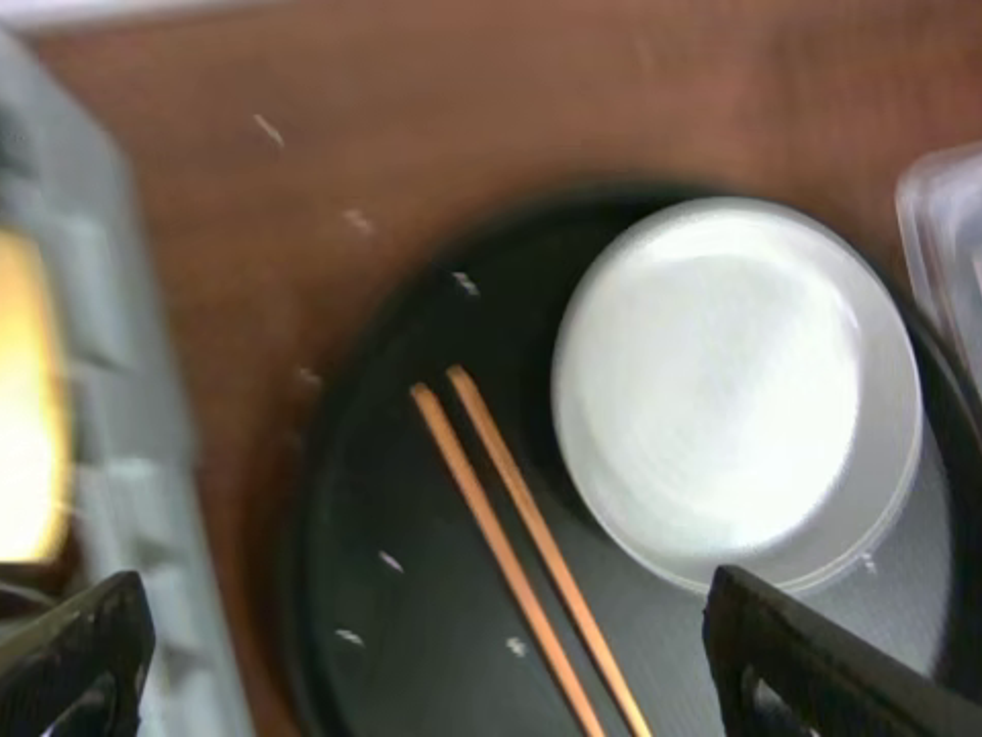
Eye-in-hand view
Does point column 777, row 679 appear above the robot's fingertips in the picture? no
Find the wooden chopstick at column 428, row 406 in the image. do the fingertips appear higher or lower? lower
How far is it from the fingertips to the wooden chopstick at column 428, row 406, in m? 0.228 m
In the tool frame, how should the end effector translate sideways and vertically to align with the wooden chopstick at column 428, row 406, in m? left: 0.002 m, down: 0.086 m
